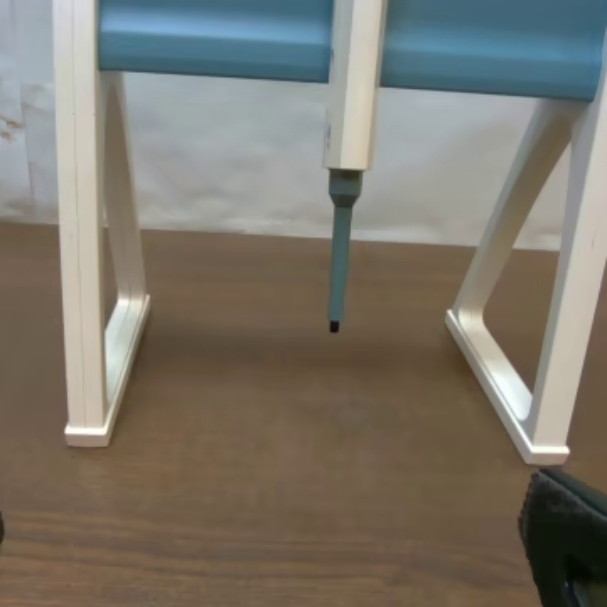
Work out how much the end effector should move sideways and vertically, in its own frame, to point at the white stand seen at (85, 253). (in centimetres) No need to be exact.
left: 10; down: 4

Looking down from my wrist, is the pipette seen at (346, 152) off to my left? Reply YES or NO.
NO

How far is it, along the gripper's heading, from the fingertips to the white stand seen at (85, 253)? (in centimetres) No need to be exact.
20

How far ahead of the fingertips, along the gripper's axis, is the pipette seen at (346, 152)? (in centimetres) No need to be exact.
20

